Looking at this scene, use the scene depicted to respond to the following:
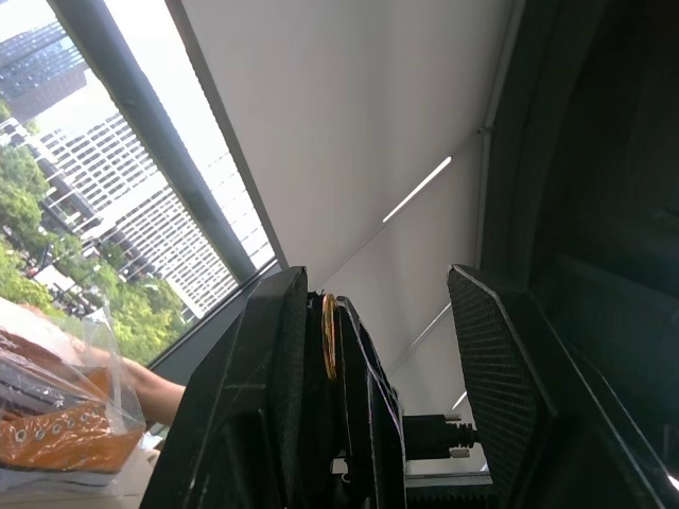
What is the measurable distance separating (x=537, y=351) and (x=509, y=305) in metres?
0.01

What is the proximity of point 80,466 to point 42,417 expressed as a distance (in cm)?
10.3

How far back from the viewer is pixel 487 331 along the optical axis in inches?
3.21

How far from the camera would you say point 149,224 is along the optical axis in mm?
1405

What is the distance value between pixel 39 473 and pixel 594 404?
514 mm

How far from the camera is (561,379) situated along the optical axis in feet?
0.21

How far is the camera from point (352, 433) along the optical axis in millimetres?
105

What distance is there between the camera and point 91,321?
567mm

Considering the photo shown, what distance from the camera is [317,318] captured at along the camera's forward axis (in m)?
0.11

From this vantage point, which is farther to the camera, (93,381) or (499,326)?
(93,381)

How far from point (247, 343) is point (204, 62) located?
104.0cm

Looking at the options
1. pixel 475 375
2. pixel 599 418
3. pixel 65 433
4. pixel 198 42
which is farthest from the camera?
pixel 198 42

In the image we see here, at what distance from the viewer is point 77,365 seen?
479 millimetres

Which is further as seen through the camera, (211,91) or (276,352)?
(211,91)

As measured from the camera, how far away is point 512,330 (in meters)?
0.07

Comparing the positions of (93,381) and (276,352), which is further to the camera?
(93,381)

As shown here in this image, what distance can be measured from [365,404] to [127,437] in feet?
1.84

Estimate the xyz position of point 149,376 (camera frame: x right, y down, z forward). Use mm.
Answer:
(-311, 198, 680)

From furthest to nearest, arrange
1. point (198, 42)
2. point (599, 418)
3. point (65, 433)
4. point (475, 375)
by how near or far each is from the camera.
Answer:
point (198, 42), point (65, 433), point (475, 375), point (599, 418)

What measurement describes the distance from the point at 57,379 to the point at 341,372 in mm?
448

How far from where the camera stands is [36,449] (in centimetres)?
41.4

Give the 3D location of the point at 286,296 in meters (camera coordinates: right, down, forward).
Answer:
(-0.010, 0.008, 0.083)

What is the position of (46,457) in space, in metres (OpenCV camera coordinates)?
(-0.301, 0.207, 0.424)
